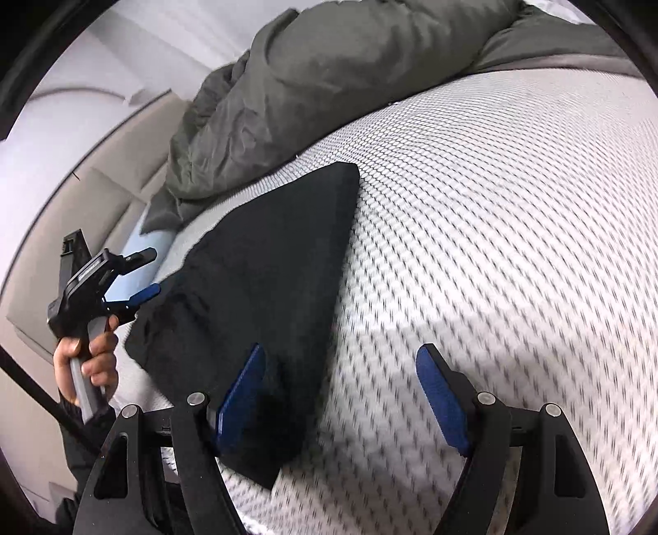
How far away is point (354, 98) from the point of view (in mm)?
402

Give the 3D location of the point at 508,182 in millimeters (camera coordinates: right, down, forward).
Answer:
(155, -85, 173)

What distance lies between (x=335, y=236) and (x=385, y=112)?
0.361 m

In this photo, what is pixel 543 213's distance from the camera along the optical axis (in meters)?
0.140

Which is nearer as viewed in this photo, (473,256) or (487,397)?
(487,397)

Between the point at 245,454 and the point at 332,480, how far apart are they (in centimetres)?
6.0

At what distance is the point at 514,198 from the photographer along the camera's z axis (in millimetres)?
162

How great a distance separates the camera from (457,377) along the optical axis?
8.3 centimetres

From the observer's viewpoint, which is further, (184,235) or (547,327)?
(184,235)

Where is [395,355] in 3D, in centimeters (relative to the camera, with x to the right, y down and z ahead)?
(3.9, 4.7, 15.1)

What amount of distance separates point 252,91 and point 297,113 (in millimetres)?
159

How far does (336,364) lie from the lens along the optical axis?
17.0 cm

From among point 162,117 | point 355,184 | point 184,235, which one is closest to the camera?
point 355,184

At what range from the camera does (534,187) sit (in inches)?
6.06

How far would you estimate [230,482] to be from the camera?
14.2 cm

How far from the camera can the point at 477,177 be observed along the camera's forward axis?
19.6 cm

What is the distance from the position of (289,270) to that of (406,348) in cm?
11.6

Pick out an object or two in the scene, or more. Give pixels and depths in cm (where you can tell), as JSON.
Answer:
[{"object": "black pants", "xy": [272, 296], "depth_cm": 20.8}, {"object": "pale blue pillow", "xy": [135, 280], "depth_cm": 65.8}, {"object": "beige headboard", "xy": [70, 214]}, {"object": "white honeycomb-patterned mattress", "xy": [494, 247], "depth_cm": 15.2}, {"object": "crumpled grey duvet", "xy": [329, 91], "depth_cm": 39.2}]
